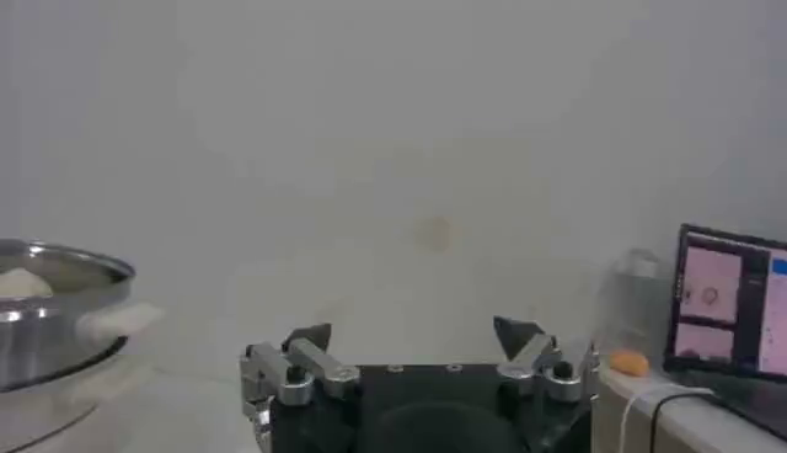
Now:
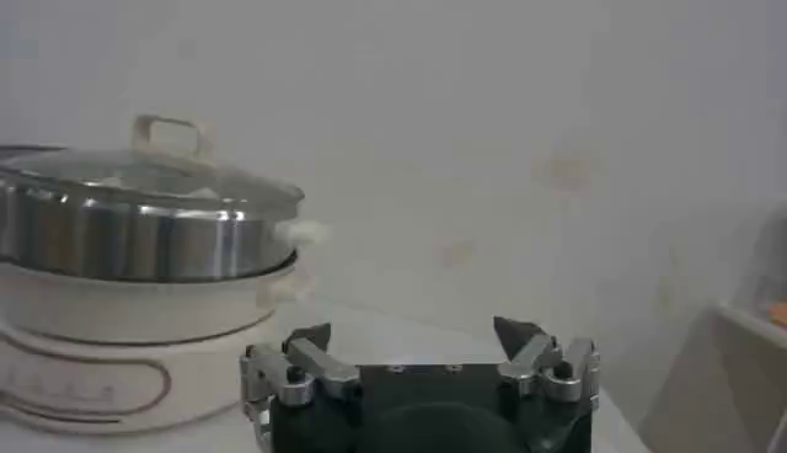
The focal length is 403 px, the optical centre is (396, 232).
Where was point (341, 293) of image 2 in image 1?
[211, 367]
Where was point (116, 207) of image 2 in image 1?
out of view
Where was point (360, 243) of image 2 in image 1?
[232, 311]
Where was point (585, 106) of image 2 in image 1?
[447, 174]
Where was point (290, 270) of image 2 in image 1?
[113, 360]
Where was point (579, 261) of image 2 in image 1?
[451, 320]
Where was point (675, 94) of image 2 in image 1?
[523, 164]
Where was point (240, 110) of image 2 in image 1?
[95, 173]
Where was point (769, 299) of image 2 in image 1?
[615, 345]
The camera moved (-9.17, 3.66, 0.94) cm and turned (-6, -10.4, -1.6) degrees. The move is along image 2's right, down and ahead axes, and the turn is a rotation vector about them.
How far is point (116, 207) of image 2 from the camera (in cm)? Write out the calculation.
Same point in image 1: out of view, so can't triangulate
Depth ≈ 30.3 cm
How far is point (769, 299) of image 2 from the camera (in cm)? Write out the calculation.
Same point in image 1: (615, 345)
Lens distortion: small
With the camera's turn undone = (615, 345) rotated by (6, 10.4, 1.6) degrees = (710, 319)
Parallax in x = 710 − 769 = -59 px
Pixels from centre = 710 − 396 = 314 px
Depth = (focal length × move right − pixels from centre × move ahead) / parallax = (403 × (-9.17) − 314 × 0.94) / (-59) = (-3695.51 − 295.16) / (-59) = -3990.67 / (-59) = 67.6 cm
